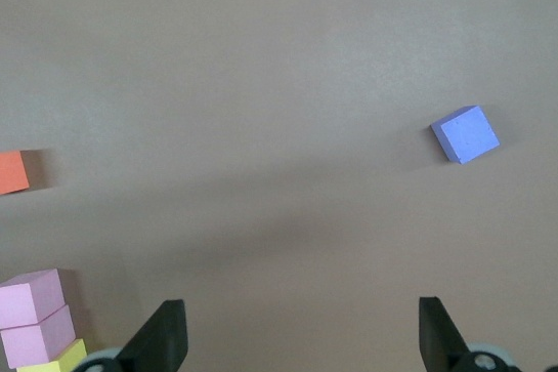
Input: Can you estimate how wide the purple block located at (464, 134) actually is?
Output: Roughly 2.9 inches.
